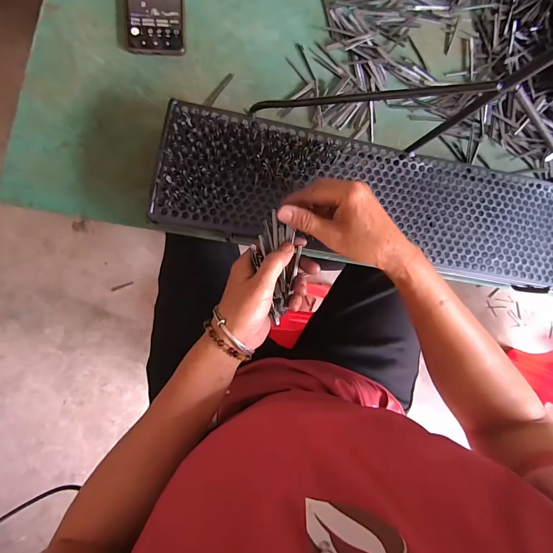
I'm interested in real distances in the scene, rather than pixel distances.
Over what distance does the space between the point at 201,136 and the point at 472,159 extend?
1.328ft

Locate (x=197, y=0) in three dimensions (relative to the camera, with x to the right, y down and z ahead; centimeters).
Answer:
(-10.9, -38.4, 41.4)

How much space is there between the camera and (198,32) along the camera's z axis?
0.421 meters

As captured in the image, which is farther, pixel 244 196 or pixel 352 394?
pixel 352 394

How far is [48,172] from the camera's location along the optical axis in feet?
1.367

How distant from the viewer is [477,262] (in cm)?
40.2

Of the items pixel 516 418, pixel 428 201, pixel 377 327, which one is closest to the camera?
pixel 516 418

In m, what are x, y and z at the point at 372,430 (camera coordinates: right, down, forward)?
(0.081, 0.125, 0.275)

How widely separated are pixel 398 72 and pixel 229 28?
255 millimetres

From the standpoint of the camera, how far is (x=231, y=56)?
1.408ft

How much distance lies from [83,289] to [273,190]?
2.813 feet

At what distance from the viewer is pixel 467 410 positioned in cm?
33.3

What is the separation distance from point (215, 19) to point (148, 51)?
10.3 cm

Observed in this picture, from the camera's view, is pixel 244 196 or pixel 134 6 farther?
pixel 134 6

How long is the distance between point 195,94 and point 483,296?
114.7 centimetres

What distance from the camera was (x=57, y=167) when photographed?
16.37 inches

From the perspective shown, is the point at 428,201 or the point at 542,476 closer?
the point at 542,476

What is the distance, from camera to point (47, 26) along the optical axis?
408 mm

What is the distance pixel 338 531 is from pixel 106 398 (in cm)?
102.8

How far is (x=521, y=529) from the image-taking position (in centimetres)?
20.1

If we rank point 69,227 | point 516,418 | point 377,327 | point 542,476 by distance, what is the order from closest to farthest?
point 542,476 < point 516,418 < point 377,327 < point 69,227

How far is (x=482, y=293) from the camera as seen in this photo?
1.113 meters

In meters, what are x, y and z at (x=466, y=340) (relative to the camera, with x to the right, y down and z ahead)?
(0.181, 0.059, 0.300)
